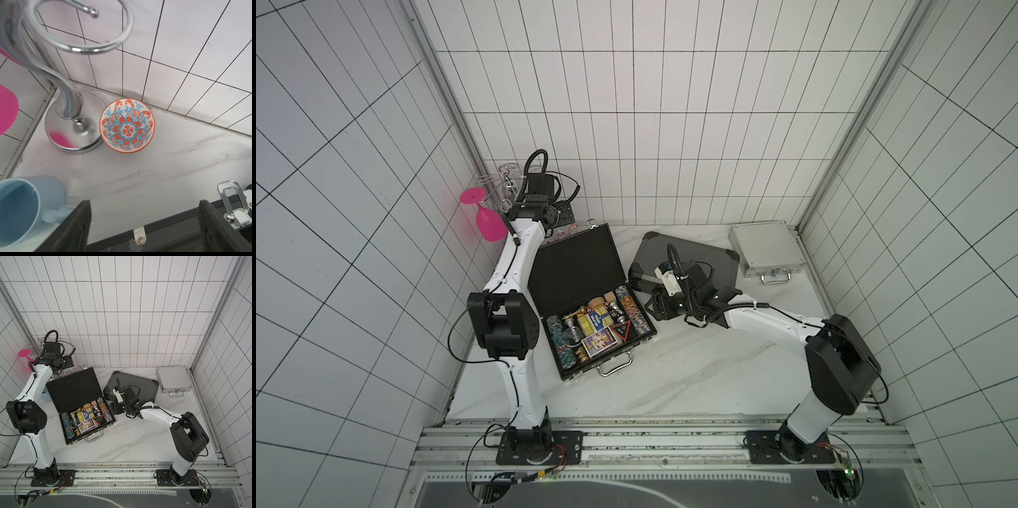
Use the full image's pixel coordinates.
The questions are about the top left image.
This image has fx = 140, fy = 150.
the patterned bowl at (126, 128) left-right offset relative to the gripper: left: 2.7 centimeters
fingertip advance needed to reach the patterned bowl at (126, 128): 24.5 centimeters
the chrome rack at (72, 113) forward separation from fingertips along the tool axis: 19.4 centimeters
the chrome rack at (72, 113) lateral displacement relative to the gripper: left: 12.9 centimeters
